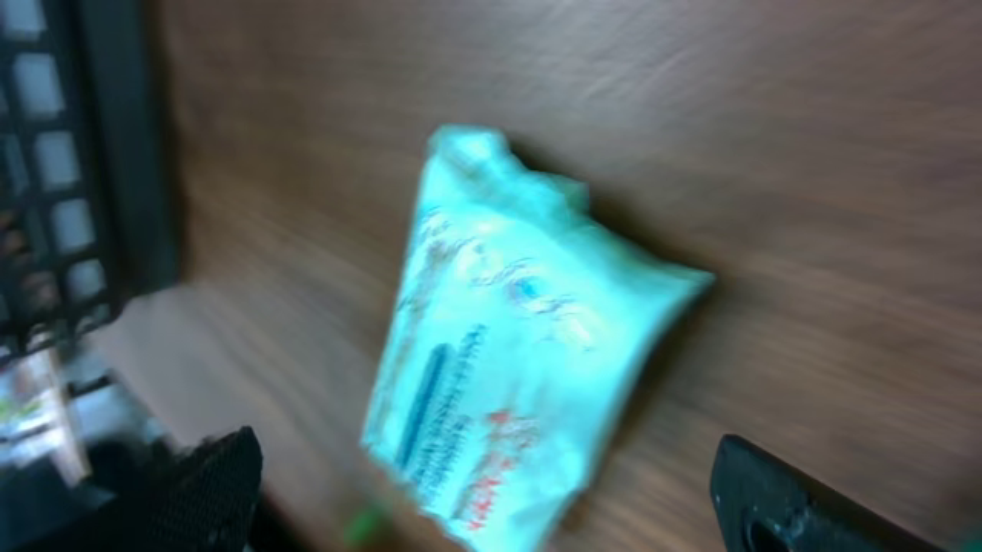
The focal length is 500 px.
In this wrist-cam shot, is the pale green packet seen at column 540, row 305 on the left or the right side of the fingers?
right
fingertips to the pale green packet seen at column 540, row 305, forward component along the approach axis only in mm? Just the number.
35
